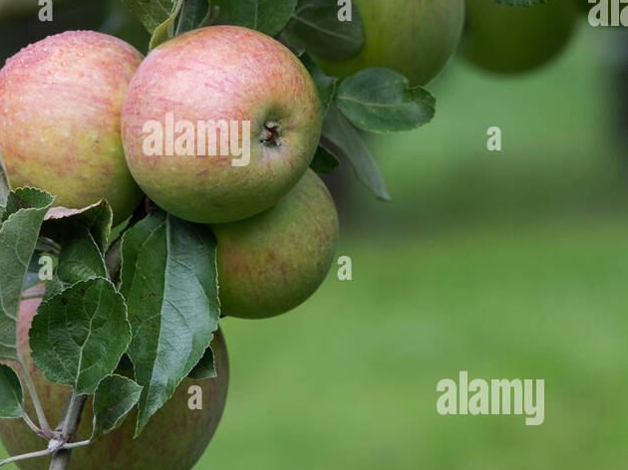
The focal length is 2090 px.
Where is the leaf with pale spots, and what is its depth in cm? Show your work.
Position in the image: (168, 303)
Endpoints: (141, 430), (173, 217)
Size in pixels = √((173 − 141)² + (430 − 217)²) = 215 px
Physical size ≈ 7.1 cm
Depth = focal length × physical size ÷ size in pixels = 2090 × 7.1 ÷ 215 = 69.0 cm
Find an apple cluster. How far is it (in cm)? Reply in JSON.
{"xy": [184, 175], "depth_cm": 66.6}
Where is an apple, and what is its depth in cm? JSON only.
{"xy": [120, 447], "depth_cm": 71.9}
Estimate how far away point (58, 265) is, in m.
0.69
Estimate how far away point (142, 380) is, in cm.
67.7
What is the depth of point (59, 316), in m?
0.66
